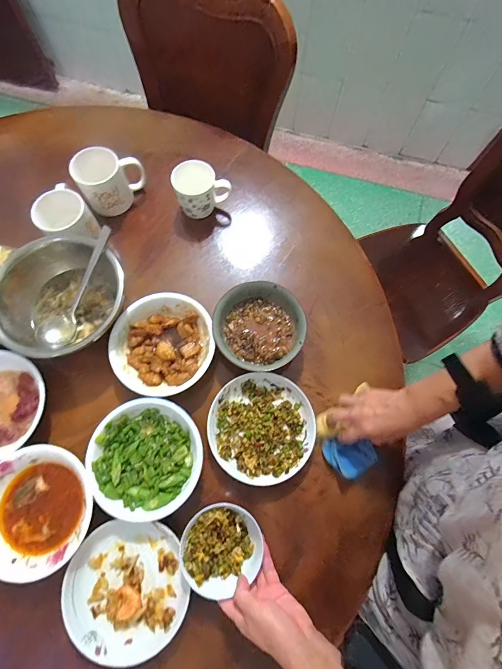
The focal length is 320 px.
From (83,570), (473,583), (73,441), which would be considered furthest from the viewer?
(73,441)

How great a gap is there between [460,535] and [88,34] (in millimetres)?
2629

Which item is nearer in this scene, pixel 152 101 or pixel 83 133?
pixel 83 133

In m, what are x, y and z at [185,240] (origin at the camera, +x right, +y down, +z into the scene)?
(-0.142, -0.204, 0.695)

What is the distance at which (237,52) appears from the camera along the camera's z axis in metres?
0.787

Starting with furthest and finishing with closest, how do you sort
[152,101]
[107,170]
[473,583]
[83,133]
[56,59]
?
[56,59], [152,101], [83,133], [107,170], [473,583]

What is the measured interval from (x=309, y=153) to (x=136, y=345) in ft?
6.590

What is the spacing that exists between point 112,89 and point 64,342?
219.5 cm

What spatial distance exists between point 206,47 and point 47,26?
5.516 ft

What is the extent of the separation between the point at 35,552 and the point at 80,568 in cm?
6.8

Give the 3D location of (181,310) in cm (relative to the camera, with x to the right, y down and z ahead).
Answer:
(-12.9, -4.4, 59.3)

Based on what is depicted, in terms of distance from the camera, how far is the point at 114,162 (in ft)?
2.029

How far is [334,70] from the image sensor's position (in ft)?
5.755

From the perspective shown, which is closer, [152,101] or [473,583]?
[473,583]

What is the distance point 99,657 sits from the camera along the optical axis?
0.438 metres

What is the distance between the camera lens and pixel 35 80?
1985 mm

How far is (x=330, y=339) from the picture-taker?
639 millimetres

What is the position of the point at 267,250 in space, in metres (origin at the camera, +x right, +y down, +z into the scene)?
(0.035, -0.177, 0.677)

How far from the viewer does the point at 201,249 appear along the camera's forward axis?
69.1 centimetres

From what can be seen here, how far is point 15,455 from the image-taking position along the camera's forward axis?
490 millimetres

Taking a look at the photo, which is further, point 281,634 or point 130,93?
point 130,93

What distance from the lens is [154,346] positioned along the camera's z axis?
577mm

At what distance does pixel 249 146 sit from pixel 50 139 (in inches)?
20.40
